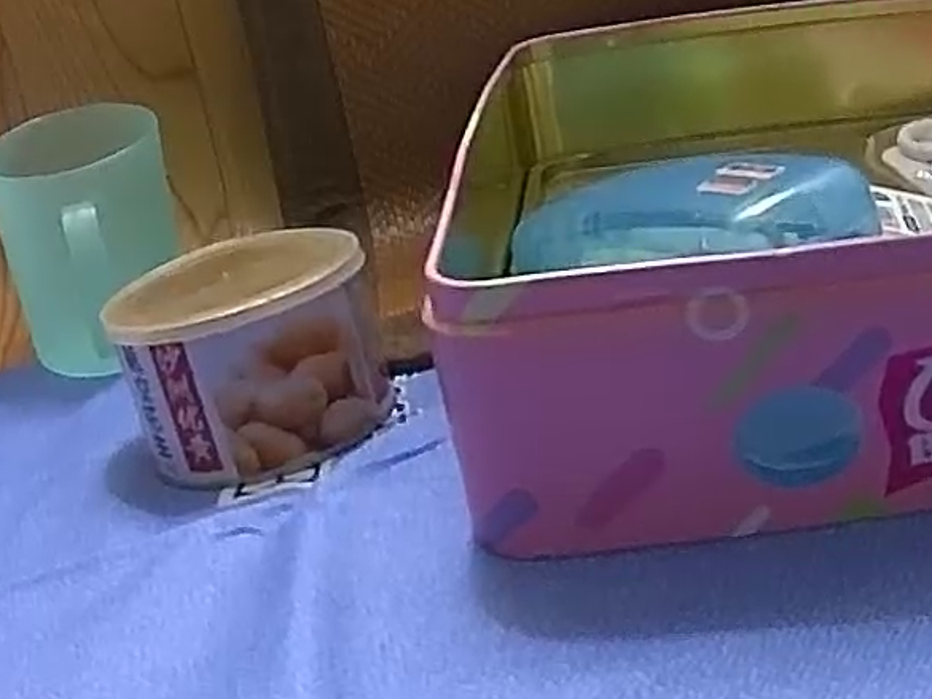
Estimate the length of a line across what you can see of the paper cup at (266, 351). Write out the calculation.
True size ≈ 7.7 cm
Opposite edges: (135, 396), (374, 316)
Apparent size = √((374 − 135)² + (396 − 316)²) = 252 px
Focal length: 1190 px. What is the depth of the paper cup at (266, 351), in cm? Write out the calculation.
Depth = focal length × true size / apparent size = 1190 × 7.7 / 252 = 36.4 cm
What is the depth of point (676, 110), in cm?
51.9
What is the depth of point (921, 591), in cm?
24.1
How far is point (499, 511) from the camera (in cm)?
28.2
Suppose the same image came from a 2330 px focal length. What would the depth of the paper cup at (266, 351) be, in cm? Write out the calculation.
Depth = focal length × true size / apparent size = 2330 × 7.7 / 252 = 71.2 cm
